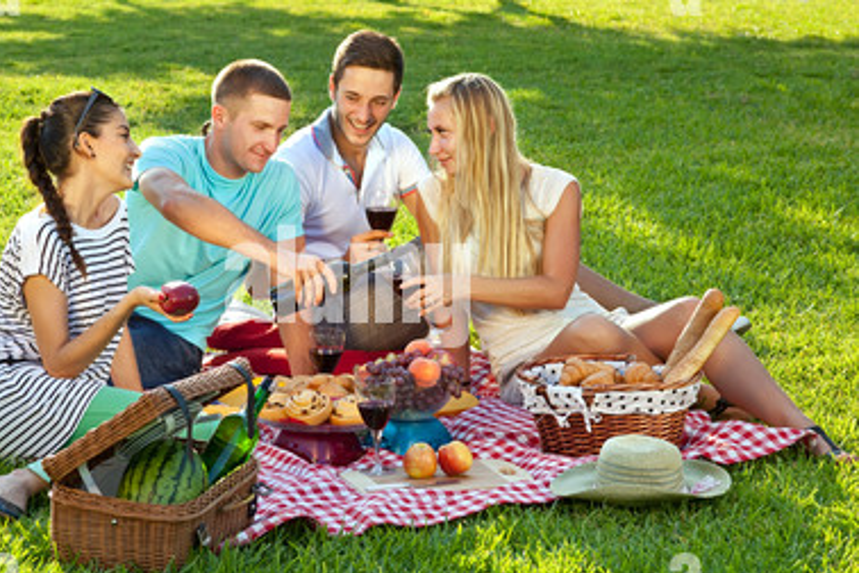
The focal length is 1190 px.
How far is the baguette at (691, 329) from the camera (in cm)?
461.7
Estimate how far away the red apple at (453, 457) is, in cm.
431.6
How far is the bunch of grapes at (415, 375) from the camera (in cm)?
454.3
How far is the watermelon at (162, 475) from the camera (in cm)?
353.9
